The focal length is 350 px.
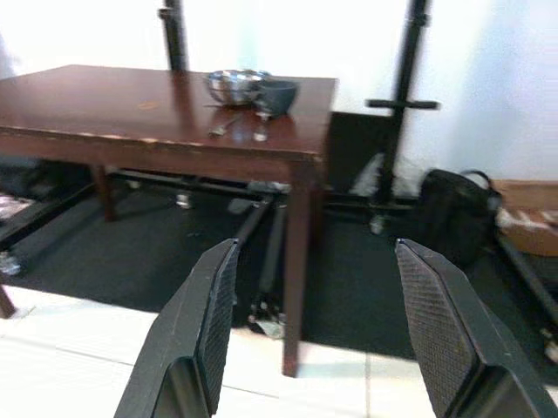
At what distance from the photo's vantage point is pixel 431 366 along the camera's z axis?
0.085m

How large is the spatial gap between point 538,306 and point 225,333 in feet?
4.001

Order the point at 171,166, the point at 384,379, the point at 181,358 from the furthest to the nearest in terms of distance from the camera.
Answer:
the point at 384,379, the point at 171,166, the point at 181,358

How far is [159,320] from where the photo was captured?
3.10 inches

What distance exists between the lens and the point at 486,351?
0.067 m

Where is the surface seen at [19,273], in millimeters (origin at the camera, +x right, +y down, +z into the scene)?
(-908, 248, 1241)

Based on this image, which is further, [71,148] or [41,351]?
[41,351]

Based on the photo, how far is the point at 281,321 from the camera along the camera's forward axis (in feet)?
3.245

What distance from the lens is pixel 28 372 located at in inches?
36.06

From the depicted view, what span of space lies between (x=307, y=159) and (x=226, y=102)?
0.327m

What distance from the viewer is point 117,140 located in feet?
2.155

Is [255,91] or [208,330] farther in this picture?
[255,91]

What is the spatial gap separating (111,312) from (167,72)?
78.6 cm

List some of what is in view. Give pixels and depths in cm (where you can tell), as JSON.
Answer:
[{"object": "black mat", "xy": [349, 295]}, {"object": "dark cup", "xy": [276, 95], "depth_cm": 75.5}, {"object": "table", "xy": [130, 112]}, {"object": "black bag", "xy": [454, 218]}, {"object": "metal bowl", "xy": [234, 85], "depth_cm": 79.5}]

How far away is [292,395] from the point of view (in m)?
0.874

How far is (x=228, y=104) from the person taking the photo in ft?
2.719

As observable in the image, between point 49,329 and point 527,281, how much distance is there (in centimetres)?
142.4

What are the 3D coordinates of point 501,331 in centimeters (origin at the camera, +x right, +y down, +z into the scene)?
(4.5, 2.6, 7.2)
